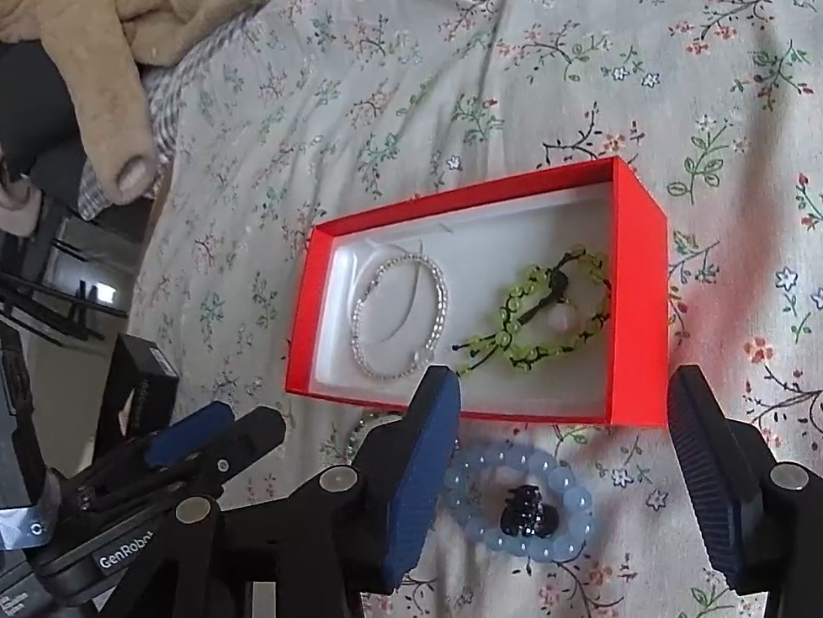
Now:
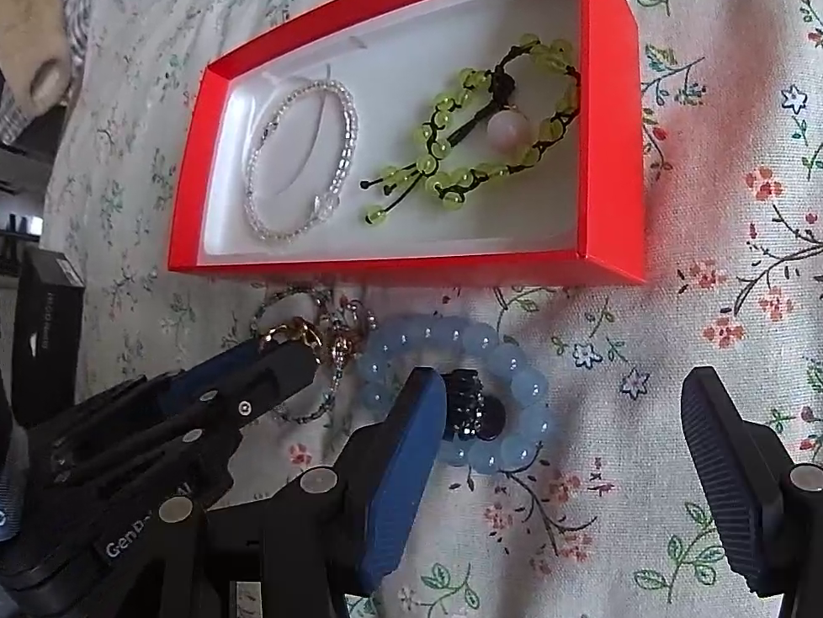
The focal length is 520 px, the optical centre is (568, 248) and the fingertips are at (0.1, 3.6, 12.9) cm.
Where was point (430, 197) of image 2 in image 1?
[505, 364]
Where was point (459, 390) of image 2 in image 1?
[524, 501]
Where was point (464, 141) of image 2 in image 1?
[531, 323]
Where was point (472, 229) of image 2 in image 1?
[536, 392]
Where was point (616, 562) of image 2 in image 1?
out of view
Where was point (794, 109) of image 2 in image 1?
[786, 287]
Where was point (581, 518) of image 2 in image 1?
[611, 597]
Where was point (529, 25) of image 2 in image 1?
[579, 234]
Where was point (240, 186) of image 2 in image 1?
[346, 329]
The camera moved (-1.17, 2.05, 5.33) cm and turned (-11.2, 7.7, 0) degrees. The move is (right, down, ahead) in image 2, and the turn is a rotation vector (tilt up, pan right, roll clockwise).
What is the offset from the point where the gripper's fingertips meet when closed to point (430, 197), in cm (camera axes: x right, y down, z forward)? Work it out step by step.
Same point in image 1: (505, 364)
Lens distortion: too large to triangulate
Estimated depth ~ 14.6 cm
Right of the camera = (x - centre x) * depth / focal length = (430 - 568) * 14.6 / 520 = -3.9 cm
Down from the camera = (y - centre y) * depth / focal length = (197 - 248) * 14.6 / 520 = -1.4 cm
Offset = (right, down, depth) - fingertips = (-3.9, -1.4, 14.6) - (0.1, 3.6, 12.9) = (-4.0, -5.0, 1.7) cm
Is that point where the fingertips would close? no
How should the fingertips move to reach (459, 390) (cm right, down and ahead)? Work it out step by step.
Same point in image 1: (524, 501)
Lens distortion: too large to triangulate
Estimated depth ~ 16.2 cm
Right of the camera ~ -3.5 cm
Down from the camera ~ 4.6 cm
Offset = (right, down, depth) - fingertips = (-3.5, 4.6, 16.2) - (0.1, 3.6, 12.9) = (-3.6, 1.0, 3.3) cm
Is that point where the fingertips would close? no
